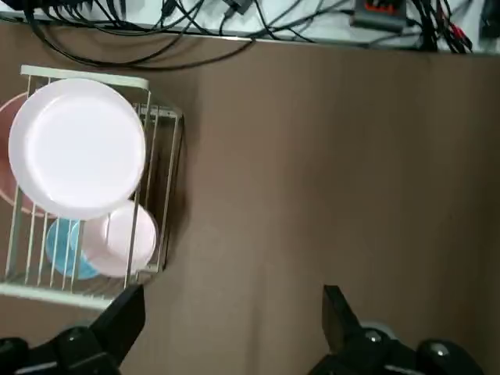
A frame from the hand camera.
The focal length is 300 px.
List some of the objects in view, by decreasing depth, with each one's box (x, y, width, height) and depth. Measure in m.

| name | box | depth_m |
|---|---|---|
| blue bowl | [45, 219, 53, 61] | 0.500 |
| white plate | [82, 201, 76, 76] | 0.494 |
| light pink bowl | [0, 92, 45, 125] | 0.458 |
| white wire dish rack | [0, 66, 184, 243] | 0.449 |
| white plate | [9, 79, 136, 141] | 0.407 |

